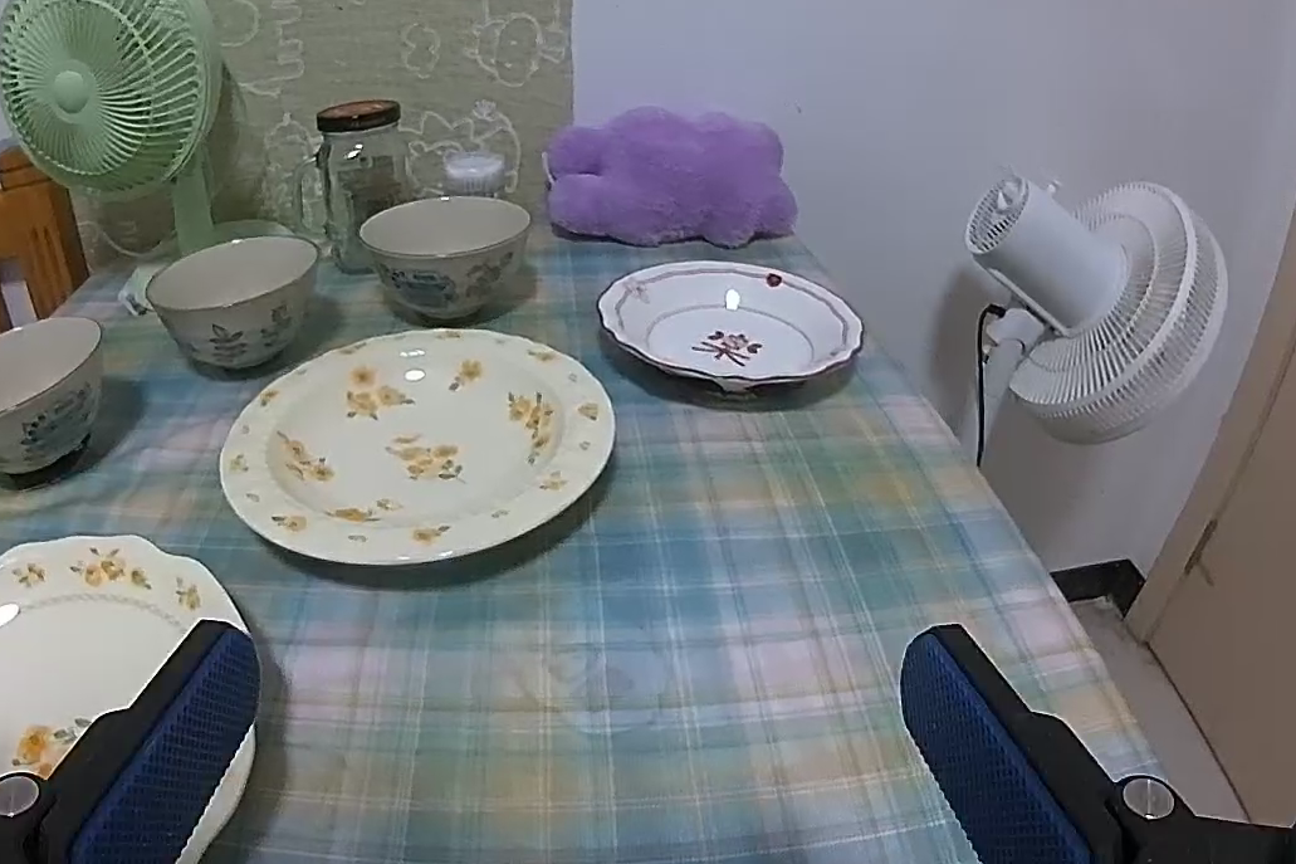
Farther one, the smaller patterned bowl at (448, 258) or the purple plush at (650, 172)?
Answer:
The purple plush
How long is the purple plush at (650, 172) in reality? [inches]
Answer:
8.4 inches
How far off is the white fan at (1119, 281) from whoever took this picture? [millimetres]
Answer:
610 millimetres
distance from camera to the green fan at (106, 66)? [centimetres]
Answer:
44.5 centimetres
